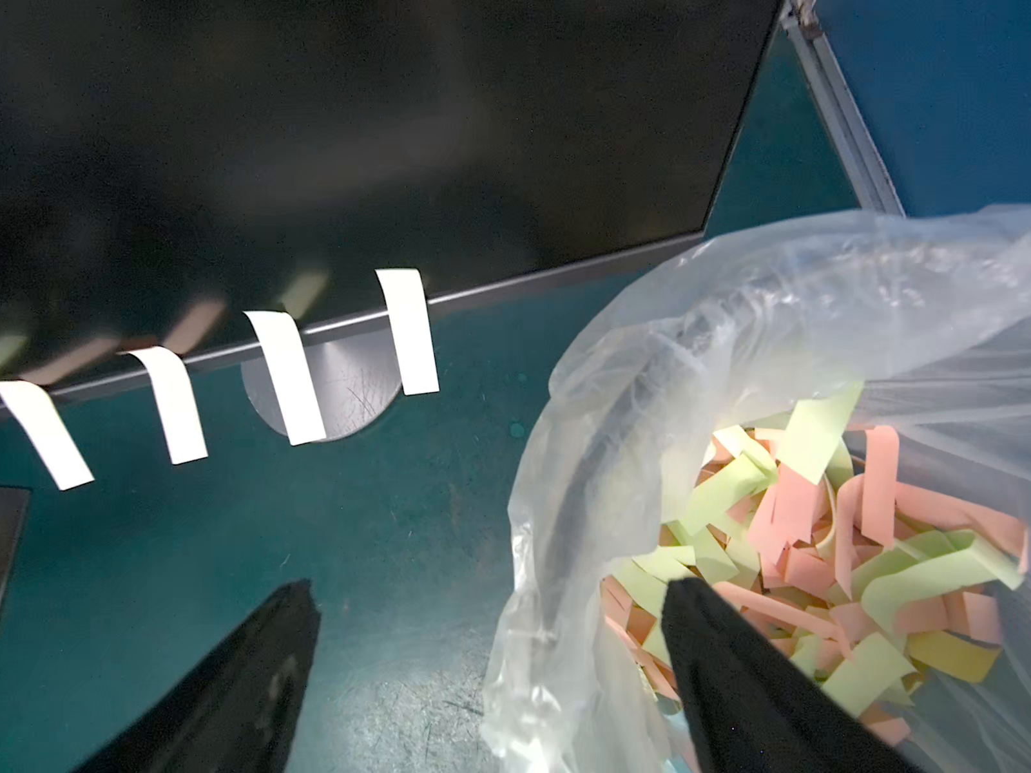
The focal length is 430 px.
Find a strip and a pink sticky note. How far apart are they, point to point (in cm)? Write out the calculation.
Strip: at (24, 398), depth ≈ 26.1 cm
Pink sticky note: at (883, 438), depth ≈ 24.4 cm
Gap across the image ≈ 50.3 cm
Depth gap = 26.1 - 24.4 = 1.7 cm
Total distance = sqrt(gap across the image^2 + depth gap^2) = sqrt(50.3^2 + 1.7^2) = 50.3 cm
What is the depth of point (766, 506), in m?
0.26
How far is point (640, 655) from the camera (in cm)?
26.1
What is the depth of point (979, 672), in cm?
21.4
